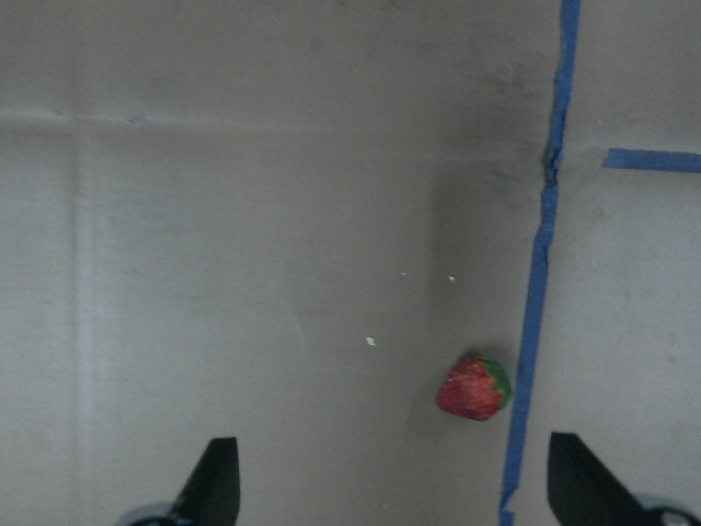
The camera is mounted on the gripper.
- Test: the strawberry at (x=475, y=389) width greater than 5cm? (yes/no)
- no
